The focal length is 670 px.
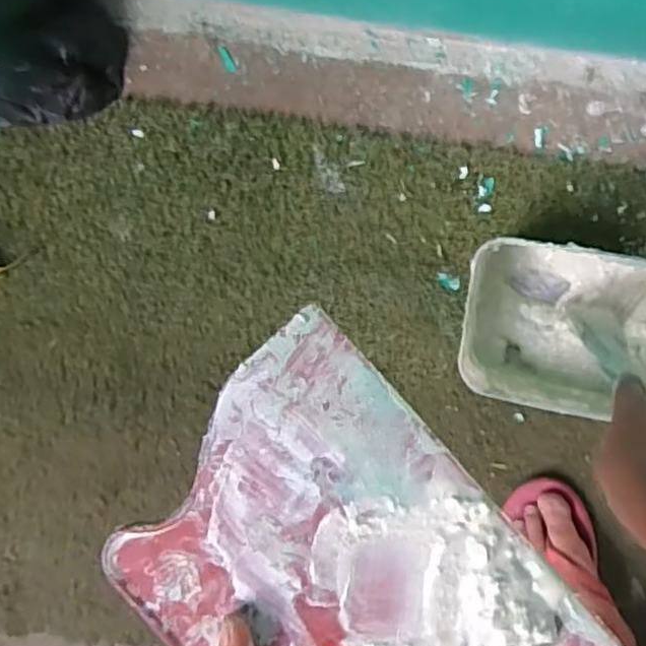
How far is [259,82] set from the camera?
0.678 meters

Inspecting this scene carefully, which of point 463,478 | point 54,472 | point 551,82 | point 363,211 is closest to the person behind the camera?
point 463,478

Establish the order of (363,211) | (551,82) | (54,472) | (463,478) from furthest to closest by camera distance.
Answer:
(54,472), (363,211), (551,82), (463,478)

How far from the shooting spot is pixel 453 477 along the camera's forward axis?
28.7 cm

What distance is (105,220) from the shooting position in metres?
0.742

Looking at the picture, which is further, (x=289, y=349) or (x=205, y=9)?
(x=205, y=9)

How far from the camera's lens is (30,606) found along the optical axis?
0.890 metres

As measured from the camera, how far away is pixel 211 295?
0.726m

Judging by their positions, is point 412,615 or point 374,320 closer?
point 412,615

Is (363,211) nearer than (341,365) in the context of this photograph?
No

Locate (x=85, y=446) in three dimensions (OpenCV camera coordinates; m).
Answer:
(-0.256, 0.132, 0.814)

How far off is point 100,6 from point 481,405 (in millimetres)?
554

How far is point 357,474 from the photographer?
0.964ft

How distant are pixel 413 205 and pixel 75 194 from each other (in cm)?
36.3

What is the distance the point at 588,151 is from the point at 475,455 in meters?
0.320

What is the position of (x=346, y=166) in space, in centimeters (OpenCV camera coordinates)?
(2.6, -15.8, 66.0)

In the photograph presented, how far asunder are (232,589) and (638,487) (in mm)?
254

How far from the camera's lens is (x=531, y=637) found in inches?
11.06

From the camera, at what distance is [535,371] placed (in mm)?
635

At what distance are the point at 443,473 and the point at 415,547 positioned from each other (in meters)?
0.033

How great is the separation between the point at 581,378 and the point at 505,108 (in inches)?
10.56

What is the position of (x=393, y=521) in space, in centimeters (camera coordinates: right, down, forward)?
(3.2, 8.3, 29.2)

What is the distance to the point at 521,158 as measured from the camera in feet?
1.981
